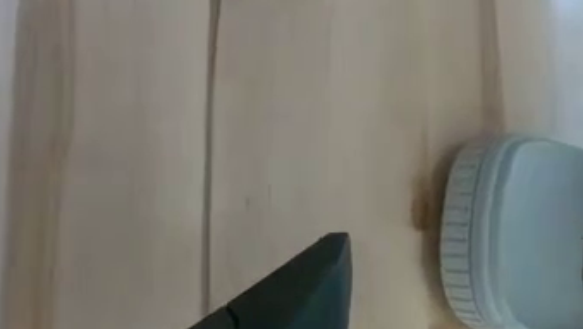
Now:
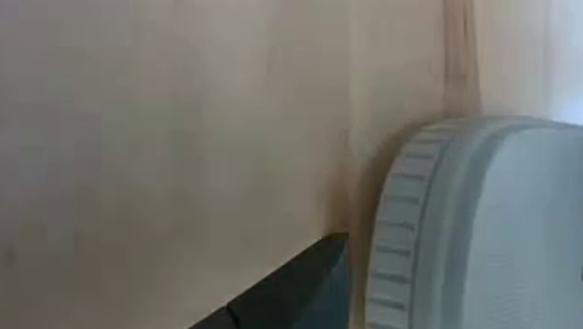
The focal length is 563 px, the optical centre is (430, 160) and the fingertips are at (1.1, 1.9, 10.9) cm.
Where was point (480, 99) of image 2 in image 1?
[505, 126]
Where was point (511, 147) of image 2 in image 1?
[524, 154]
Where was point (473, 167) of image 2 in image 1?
[501, 170]
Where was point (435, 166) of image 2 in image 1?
[478, 171]
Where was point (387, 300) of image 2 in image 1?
[455, 260]
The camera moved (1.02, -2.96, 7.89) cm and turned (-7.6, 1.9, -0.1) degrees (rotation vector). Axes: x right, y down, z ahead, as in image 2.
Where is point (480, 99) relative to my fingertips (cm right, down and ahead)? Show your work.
In image 1: (505, 126)
Lens distortion: small
Corrected for the turn = (505, 126) rotated by (7.6, -1.9, 0.1) degrees = (487, 50)
Shift in y = 50 - 99 = -49 px
Pixels from centre = 50 - 160 = -110 px
Depth = (focal length * move down - pixels from centre * move ahead) / shift = (563 * (-2.96) - (-110) * 7.89) / (-49) = (-1666.48 - (-867.9)) / (-49) = -798.58 / (-49) = 16.3 cm
Right of the camera = (x - centre x) * depth / focal length = (480 - 430) * 16.3 / 563 = 1.4 cm
Down from the camera = (y - centre y) * depth / focal length = (99 - 160) * 16.3 / 563 = -1.8 cm
Offset = (right, down, depth) - fingertips = (1.4, -1.8, 16.3) - (1.1, 1.9, 10.9) = (0.3, -3.7, 5.4) cm
Between the fingers? no
